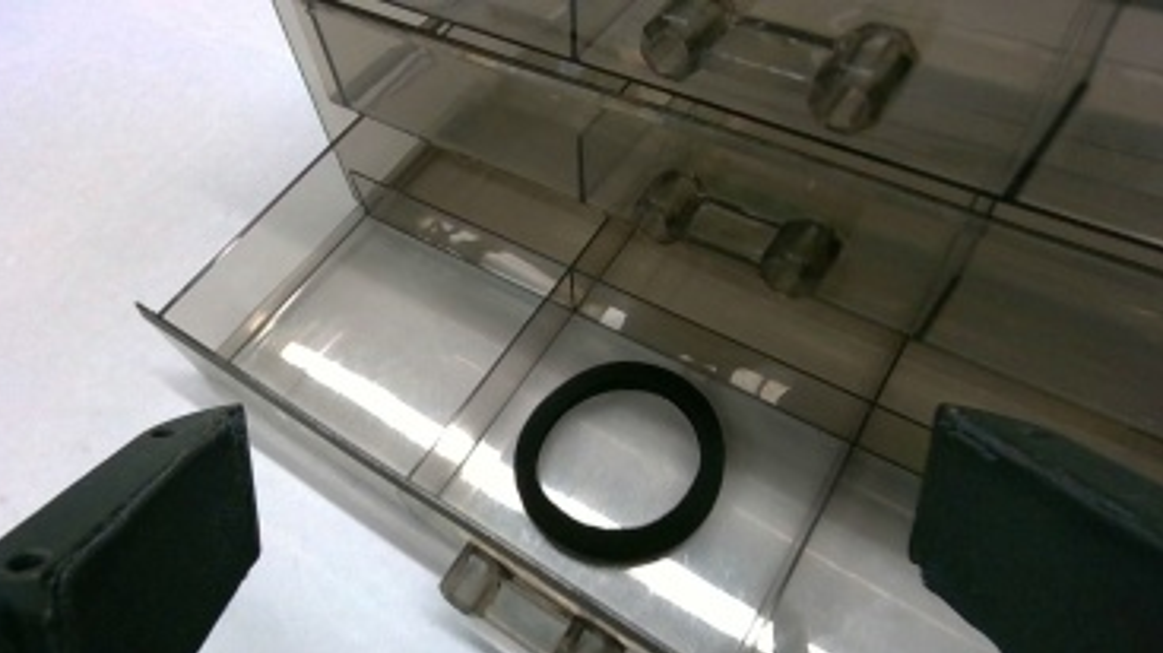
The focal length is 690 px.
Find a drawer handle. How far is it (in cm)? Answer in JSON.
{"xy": [857, 77], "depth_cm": 8.5}
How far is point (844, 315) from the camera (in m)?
0.128
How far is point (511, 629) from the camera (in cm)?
12.7
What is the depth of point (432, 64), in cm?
14.4
